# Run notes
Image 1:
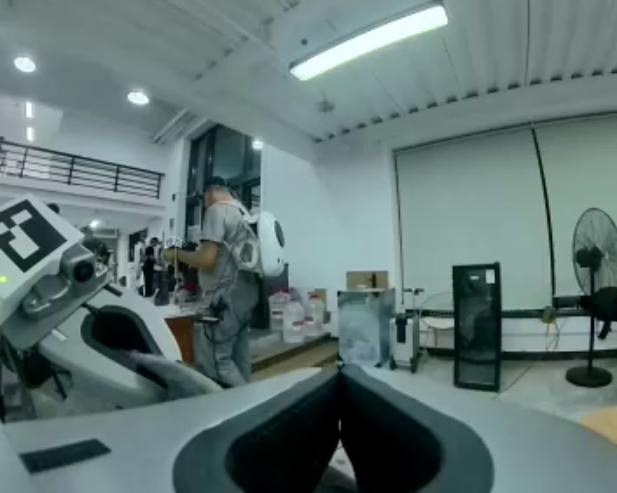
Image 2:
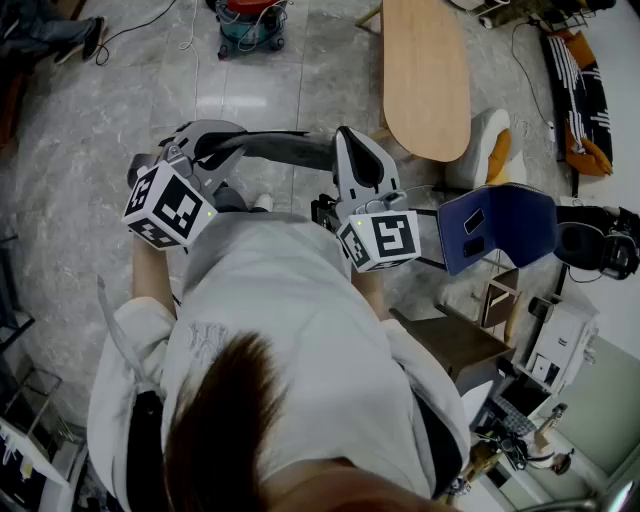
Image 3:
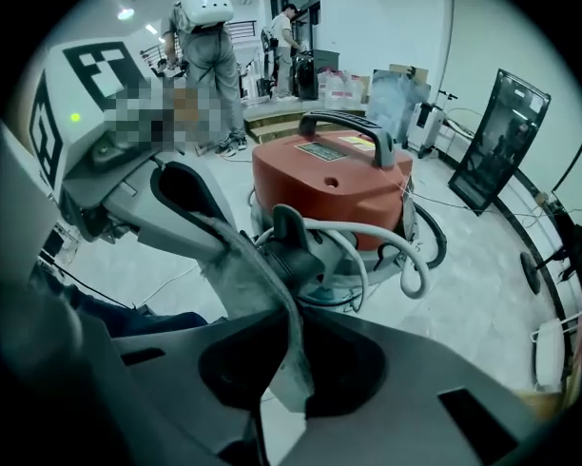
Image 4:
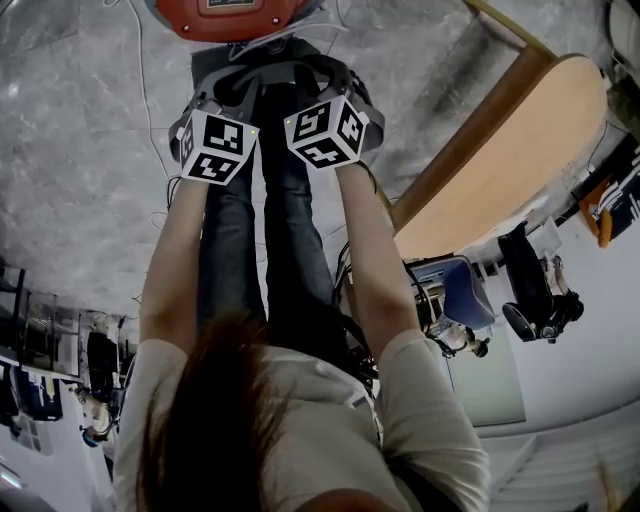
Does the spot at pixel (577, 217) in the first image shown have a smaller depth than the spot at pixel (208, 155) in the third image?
no
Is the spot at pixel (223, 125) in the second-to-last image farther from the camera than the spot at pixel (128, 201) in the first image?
no
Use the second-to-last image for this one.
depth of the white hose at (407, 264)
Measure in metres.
0.13m
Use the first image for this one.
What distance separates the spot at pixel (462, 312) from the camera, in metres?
1.94m
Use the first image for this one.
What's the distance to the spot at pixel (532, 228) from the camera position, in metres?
2.31m
